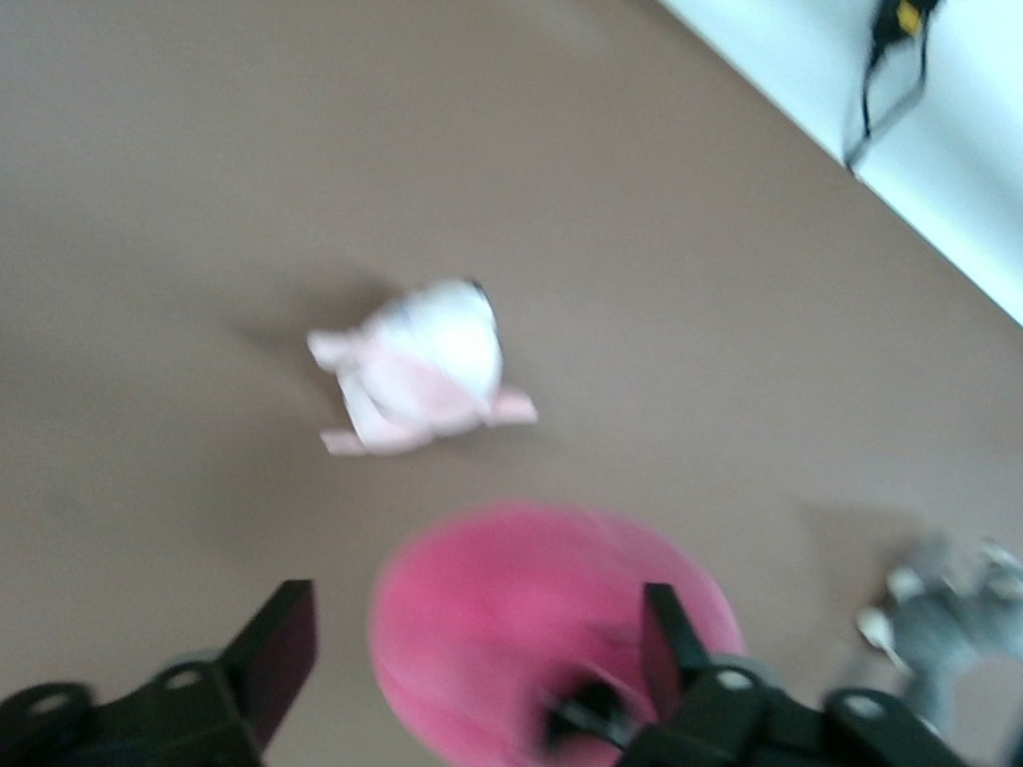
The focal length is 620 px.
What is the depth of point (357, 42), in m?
0.53
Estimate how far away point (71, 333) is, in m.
0.49
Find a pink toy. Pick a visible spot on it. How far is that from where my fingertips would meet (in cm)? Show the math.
Where the fingertips would meet: pixel (477, 624), depth ≈ 16.4 cm
Pink toy: pixel (509, 606), depth ≈ 16.8 cm
Ahead = object depth - fingertip depth = 16.8 - 16.4 = 0.4 cm
Right of the fingertips ≈ 0.8 cm
Down from the fingertips ≈ -0.4 cm
Straight-line distance = √(ahead² + right² + down²) = √(0.4² + 0.8² + (-0.4)²) = 1.0 cm
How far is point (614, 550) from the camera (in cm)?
17.5
